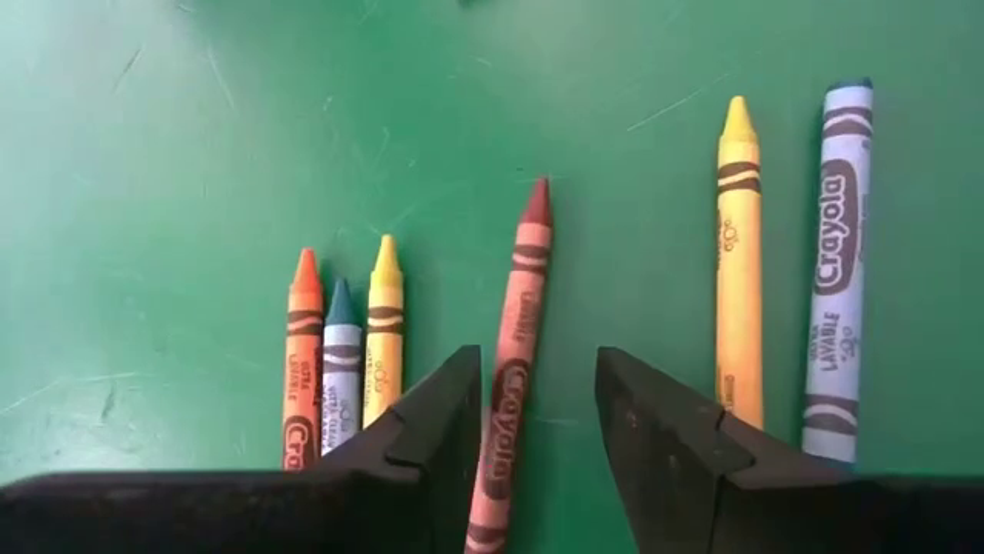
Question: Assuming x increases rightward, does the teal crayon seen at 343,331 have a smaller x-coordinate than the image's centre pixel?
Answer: yes

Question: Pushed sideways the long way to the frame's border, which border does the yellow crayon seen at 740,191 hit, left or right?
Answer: left

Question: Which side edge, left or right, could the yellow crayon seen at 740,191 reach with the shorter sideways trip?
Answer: right

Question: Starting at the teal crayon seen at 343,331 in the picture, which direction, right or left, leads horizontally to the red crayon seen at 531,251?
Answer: right

